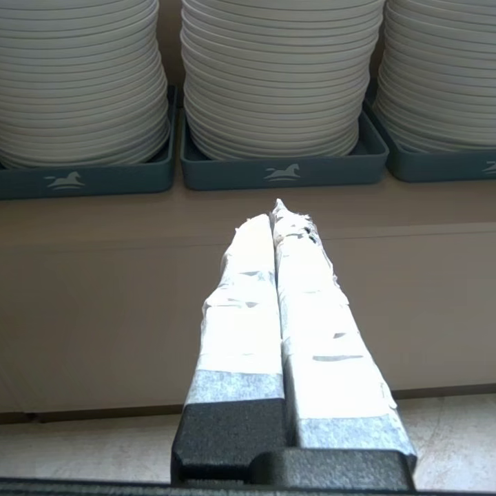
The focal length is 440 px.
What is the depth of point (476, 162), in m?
0.536
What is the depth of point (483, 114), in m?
0.513
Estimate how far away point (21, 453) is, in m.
0.705
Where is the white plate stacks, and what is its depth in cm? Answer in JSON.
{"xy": [275, 76], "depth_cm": 46.7}
